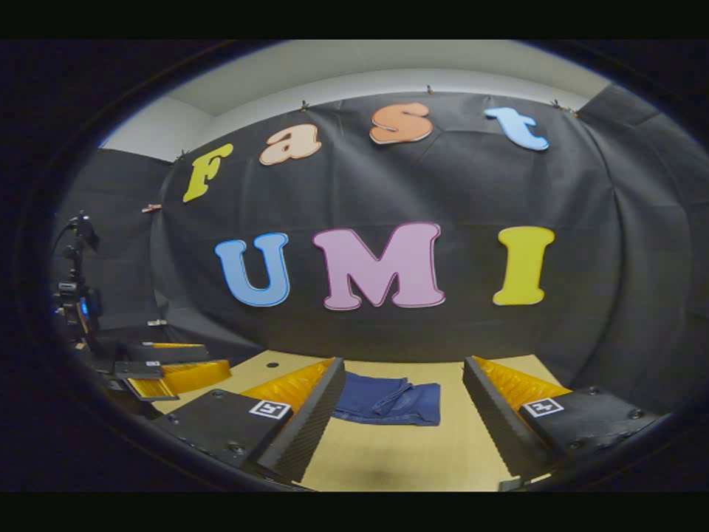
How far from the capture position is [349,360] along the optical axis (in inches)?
30.66

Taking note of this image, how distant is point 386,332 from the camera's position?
0.690 meters

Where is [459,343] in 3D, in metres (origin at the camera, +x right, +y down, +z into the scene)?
(0.337, 0.290, 0.633)

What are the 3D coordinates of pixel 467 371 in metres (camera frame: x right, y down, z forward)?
(0.071, 0.077, 0.115)

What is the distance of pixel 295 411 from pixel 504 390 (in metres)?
0.102

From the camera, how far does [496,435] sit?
54 millimetres

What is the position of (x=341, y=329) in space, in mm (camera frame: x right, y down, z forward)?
(-50, 243, 734)

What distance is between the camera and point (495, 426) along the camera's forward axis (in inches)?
2.26

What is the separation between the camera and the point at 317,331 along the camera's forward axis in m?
0.762

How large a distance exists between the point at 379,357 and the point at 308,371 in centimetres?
68.4

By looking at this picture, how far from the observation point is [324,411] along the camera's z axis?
9.1 centimetres

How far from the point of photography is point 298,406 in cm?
7.9

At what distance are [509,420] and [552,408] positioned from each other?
20 millimetres

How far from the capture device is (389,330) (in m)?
0.685

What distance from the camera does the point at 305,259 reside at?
27.15 inches
